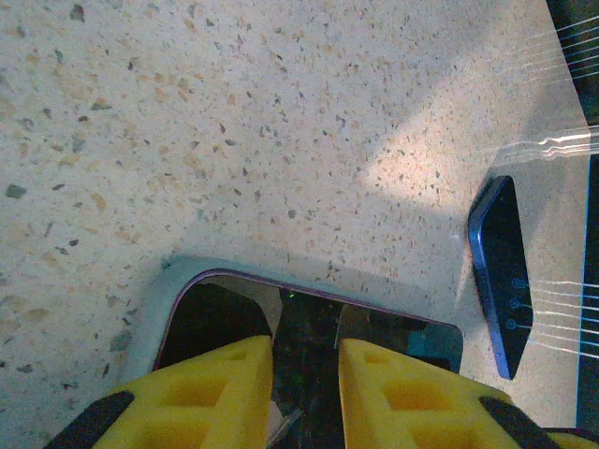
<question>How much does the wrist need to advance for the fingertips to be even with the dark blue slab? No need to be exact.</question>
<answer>Around 15 cm.</answer>
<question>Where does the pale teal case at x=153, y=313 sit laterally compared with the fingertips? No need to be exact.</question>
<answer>Left: 4 cm.</answer>
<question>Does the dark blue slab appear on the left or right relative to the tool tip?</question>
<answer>Right.</answer>
